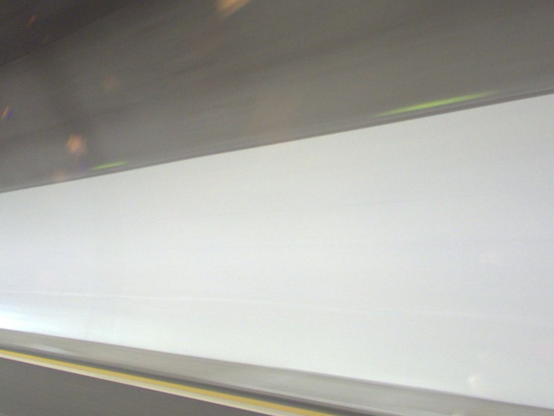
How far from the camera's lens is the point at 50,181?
10545 mm

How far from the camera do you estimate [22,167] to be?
10.9 meters

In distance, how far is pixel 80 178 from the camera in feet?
32.8

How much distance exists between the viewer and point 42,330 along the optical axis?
10.4 metres

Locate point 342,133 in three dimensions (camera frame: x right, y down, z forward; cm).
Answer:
(77, -88, 697)

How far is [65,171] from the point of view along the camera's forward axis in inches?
400

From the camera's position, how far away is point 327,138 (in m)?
7.10

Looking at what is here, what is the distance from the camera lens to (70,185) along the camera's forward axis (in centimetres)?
1020

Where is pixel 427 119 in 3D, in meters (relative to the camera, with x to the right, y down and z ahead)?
(1.65, -0.95, 6.44)

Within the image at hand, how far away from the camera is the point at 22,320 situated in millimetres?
11016

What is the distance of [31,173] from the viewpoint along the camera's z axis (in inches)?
425
